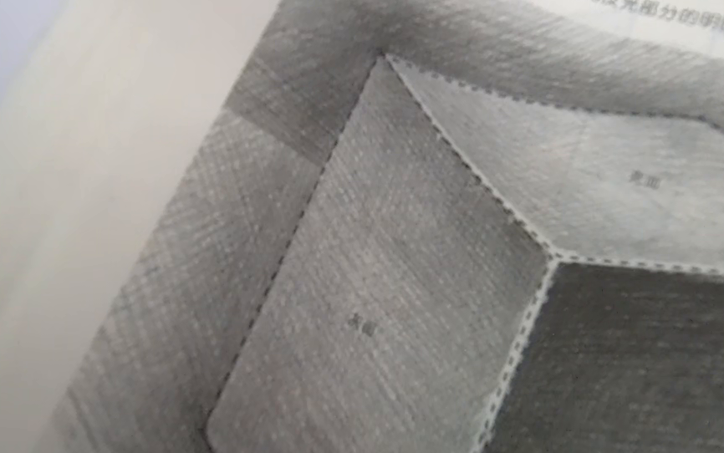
The distance from the camera to the surface at (152,74) is 98 millimeters.
From where the picture was taken, the surface at (308,374) is about 96 millimeters away.
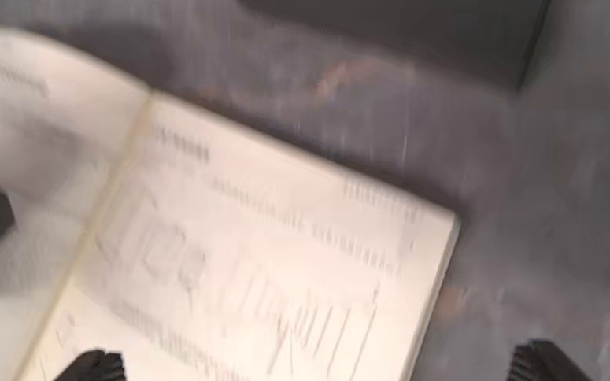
The distance from the camera to the surface at (208,281) is 268 millimeters.
From where the picture was taken, the surface at (169,94) is about 316 millimeters away.
